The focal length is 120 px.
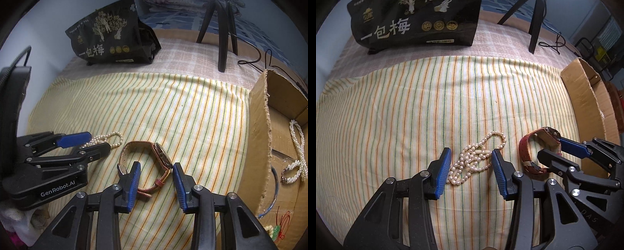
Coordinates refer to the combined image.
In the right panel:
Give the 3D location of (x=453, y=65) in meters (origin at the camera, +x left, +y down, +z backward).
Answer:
(0.024, -0.079, -0.152)

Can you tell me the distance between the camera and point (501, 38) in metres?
0.203

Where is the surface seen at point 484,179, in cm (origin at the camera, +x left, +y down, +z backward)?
(-1.5, 6.2, -11.4)

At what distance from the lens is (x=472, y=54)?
16.9 cm

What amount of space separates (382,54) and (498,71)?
21.5 centimetres

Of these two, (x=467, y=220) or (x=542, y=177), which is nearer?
(x=467, y=220)

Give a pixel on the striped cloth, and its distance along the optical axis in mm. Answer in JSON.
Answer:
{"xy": [412, 107], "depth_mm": 126}

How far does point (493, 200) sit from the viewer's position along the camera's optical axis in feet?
0.351

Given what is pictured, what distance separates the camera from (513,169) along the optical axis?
0.083m

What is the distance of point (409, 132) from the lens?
0.386ft

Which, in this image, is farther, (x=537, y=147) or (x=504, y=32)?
(x=504, y=32)

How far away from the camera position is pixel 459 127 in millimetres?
128

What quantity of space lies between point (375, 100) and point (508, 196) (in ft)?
0.592

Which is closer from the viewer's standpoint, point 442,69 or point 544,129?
point 544,129

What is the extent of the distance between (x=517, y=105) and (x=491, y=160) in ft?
0.261

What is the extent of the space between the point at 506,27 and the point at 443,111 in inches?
11.00

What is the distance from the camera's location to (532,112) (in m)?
0.147

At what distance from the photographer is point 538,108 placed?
150 millimetres

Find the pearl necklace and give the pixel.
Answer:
(476,159)
